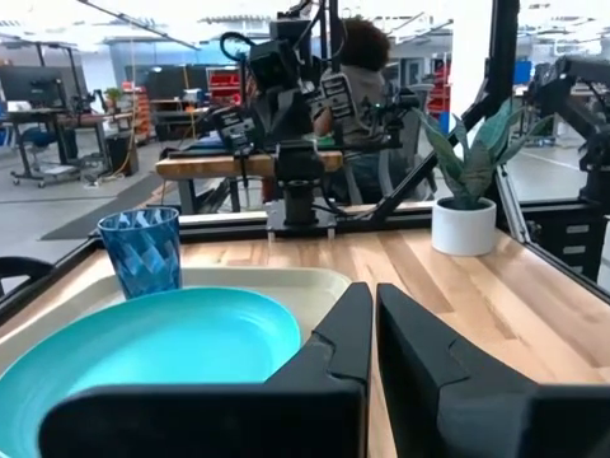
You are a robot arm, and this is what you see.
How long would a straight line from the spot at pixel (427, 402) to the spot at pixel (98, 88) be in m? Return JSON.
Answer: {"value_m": 6.07}
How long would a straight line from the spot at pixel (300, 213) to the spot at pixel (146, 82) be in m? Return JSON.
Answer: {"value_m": 5.15}
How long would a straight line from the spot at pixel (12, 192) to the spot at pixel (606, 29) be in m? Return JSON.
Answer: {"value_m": 6.89}
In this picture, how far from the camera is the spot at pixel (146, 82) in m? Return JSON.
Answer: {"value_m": 5.21}
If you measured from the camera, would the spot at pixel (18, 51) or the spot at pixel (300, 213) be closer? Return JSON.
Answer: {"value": "spot at pixel (300, 213)"}
